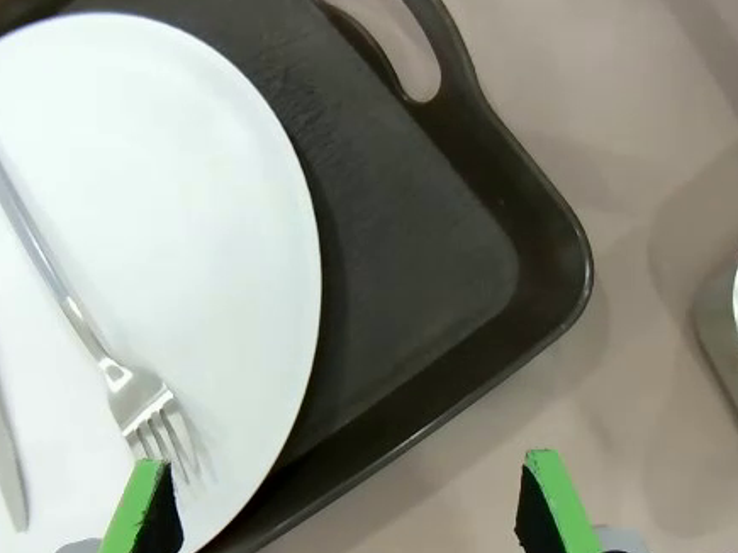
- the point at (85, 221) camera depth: 0.241 metres
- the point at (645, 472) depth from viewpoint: 0.225 metres
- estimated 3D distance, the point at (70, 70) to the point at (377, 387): 0.194 metres
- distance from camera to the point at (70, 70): 0.246 metres
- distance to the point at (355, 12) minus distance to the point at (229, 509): 0.047 metres
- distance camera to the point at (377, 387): 0.233 metres
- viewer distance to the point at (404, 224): 0.242 metres
